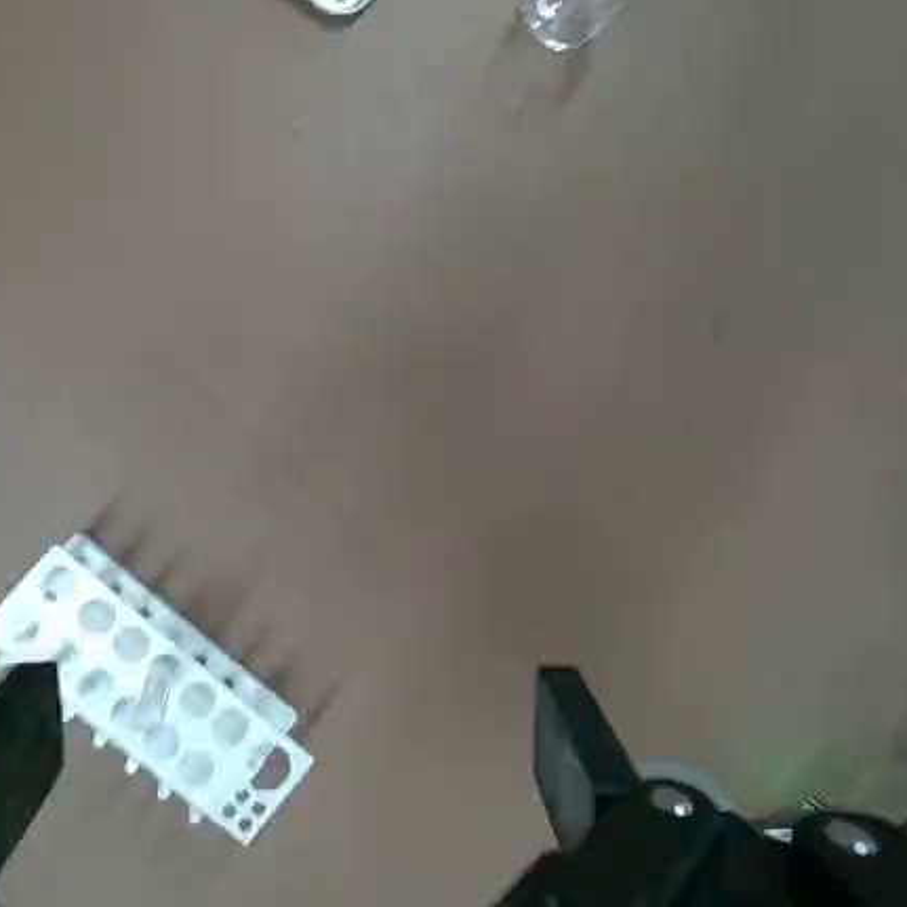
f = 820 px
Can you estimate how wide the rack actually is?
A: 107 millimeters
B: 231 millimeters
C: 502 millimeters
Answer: A: 107 millimeters
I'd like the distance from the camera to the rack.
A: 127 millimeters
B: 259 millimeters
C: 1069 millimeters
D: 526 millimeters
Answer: D: 526 millimeters
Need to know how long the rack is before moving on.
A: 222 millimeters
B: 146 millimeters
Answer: A: 222 millimeters
